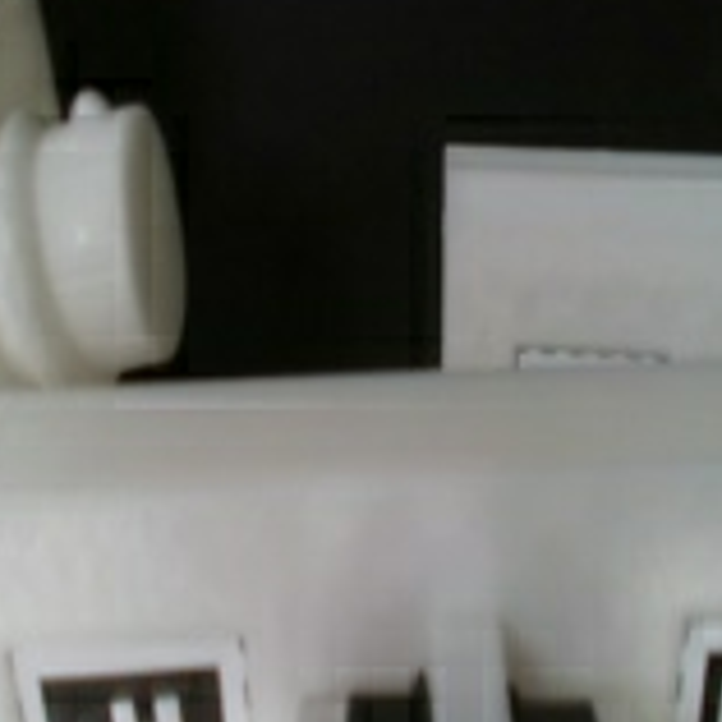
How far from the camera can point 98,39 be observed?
0.129m

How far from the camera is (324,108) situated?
5.07 inches

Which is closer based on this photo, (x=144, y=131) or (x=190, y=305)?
(x=144, y=131)

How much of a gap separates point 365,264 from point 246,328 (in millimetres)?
24

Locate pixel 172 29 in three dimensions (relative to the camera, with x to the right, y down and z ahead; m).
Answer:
(-0.032, -0.032, 0.128)

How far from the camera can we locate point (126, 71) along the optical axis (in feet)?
0.427

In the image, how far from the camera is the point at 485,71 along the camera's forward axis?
0.409 ft

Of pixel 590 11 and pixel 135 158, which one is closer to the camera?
pixel 135 158

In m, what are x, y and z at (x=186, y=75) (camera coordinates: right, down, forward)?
(-0.030, -0.028, 0.130)

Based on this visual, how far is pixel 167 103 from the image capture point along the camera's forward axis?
0.131 meters

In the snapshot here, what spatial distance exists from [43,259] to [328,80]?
0.168ft

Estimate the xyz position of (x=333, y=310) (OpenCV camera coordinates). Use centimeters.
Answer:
(-0.5, -0.5, 13.7)

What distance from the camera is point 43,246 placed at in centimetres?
9.6

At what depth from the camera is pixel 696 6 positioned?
0.119m

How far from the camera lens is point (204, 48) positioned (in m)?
0.128

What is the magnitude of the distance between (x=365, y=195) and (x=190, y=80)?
0.032m

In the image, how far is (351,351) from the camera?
0.138 m

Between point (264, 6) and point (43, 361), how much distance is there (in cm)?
5.1

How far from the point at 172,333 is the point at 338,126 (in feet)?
0.135

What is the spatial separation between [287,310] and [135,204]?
0.146 feet
